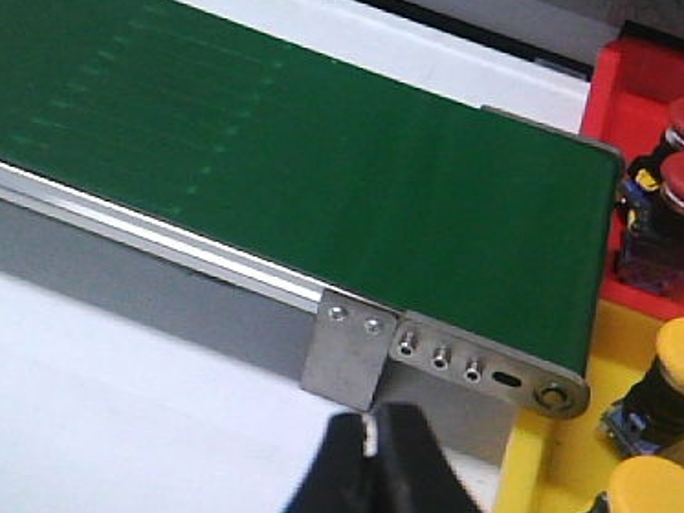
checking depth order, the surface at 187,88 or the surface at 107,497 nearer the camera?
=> surface at 107,497
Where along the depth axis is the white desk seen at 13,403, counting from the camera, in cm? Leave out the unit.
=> 38.5
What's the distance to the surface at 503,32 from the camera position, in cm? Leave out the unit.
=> 63.0
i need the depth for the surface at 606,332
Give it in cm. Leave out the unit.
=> 44.6
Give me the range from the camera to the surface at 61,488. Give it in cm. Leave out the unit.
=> 36.3
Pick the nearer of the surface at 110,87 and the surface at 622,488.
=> surface at 622,488
